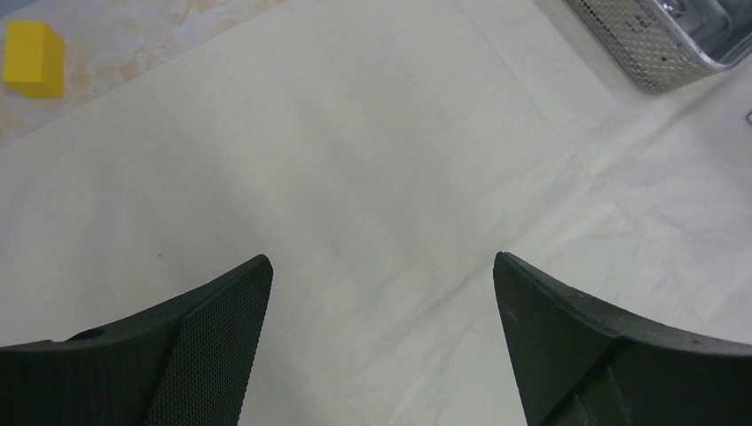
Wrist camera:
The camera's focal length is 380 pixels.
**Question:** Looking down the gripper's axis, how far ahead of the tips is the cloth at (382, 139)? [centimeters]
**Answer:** 18.5

